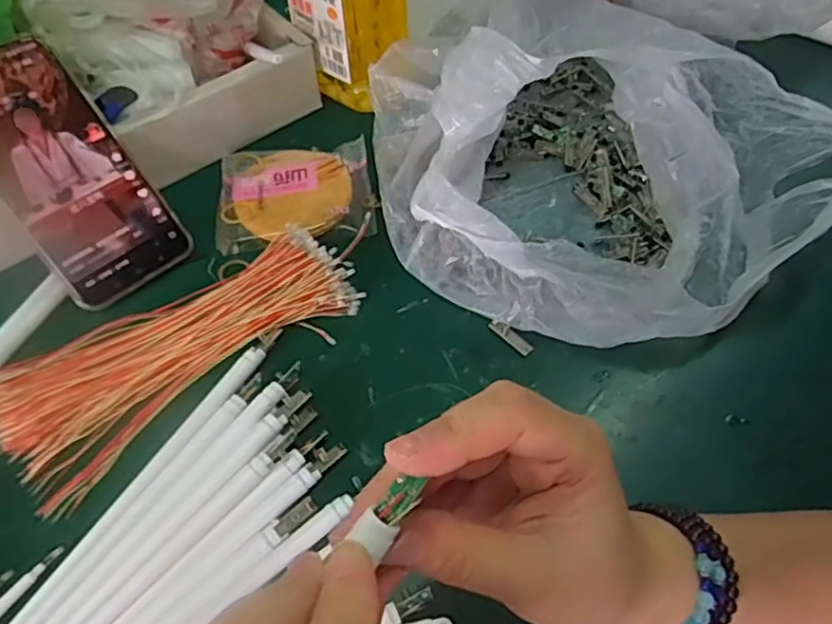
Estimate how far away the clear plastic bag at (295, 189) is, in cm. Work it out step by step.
Edge pixels: (219, 197), (376, 197)
True span ≈ 11.5 cm
Span in pixels = 376 - 219 = 157 px
Focal length ≈ 630 px
Depth = focal length × true span / span in pixels = 630 × 11.5 / 157 = 46.1 cm
